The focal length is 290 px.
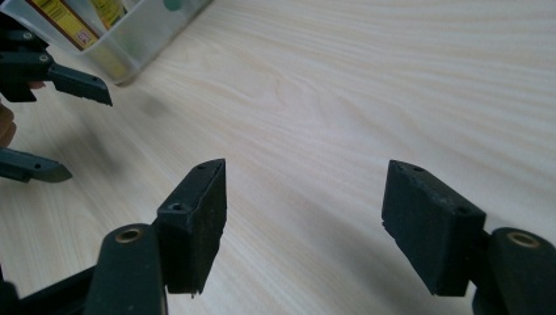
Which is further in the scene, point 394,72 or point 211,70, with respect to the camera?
point 211,70

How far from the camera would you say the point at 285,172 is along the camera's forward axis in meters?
0.180

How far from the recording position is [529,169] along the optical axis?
13.2 centimetres

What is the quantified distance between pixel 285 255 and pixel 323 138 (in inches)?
2.98

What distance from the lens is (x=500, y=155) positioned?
140 millimetres

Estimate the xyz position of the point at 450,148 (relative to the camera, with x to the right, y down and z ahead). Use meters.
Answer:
(0.092, -0.005, 0.150)

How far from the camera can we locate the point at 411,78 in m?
0.183

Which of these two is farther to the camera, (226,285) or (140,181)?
(140,181)

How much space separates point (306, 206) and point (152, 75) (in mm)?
236

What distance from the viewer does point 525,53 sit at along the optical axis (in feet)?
0.537

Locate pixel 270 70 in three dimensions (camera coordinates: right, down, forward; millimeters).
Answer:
(-6, -73, 238)

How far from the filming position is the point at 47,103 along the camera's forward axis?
36.4 cm

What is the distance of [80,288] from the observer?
2.40 inches

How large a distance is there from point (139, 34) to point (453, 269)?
0.330 metres

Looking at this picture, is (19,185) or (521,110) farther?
(19,185)

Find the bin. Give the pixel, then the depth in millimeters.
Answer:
(140, 45), 300 millimeters

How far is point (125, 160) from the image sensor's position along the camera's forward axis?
24.5cm

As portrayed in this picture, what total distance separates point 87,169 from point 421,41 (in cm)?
29.5
